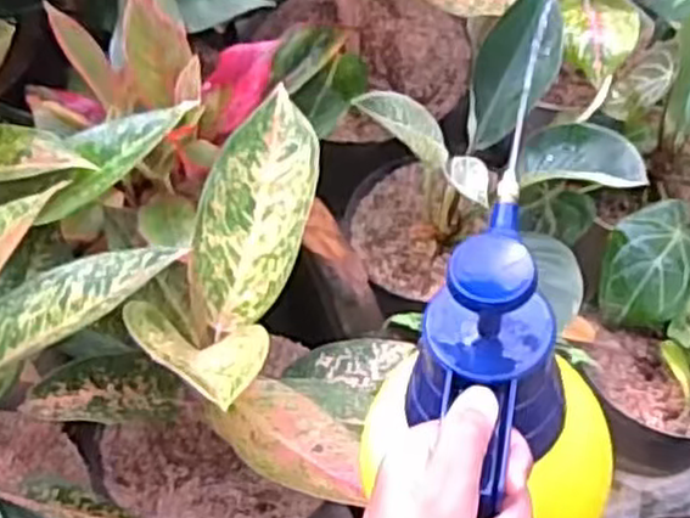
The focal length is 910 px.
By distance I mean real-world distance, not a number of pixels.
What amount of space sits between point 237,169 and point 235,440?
21.5 cm

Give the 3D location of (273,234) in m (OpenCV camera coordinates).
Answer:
(-0.056, -0.019, 0.712)

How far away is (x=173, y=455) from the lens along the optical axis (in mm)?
785

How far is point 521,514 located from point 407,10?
72.3 centimetres

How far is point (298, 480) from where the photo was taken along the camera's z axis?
0.617 m

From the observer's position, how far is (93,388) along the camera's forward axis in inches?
26.33

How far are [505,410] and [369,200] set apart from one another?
0.536m

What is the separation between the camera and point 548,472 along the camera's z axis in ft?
1.488

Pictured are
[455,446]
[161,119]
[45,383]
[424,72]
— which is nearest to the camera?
[455,446]

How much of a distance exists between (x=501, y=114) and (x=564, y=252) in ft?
0.409

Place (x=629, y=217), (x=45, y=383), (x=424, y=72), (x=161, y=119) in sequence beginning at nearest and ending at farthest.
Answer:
(x=45, y=383)
(x=161, y=119)
(x=629, y=217)
(x=424, y=72)

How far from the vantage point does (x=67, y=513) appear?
0.706 metres

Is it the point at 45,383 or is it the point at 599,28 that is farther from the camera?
the point at 599,28

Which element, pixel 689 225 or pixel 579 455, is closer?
pixel 579 455

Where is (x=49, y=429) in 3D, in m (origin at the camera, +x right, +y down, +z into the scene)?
(-0.252, 0.146, 0.783)

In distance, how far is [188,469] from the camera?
77.7 centimetres

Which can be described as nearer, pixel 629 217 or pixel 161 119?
pixel 161 119

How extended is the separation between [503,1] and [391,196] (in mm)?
213

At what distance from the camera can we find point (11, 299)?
661mm

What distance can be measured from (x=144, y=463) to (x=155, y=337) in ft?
0.772

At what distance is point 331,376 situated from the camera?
2.433 ft

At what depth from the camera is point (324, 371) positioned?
743 millimetres

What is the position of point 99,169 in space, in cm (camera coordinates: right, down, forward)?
(-18.7, -6.8, 70.7)
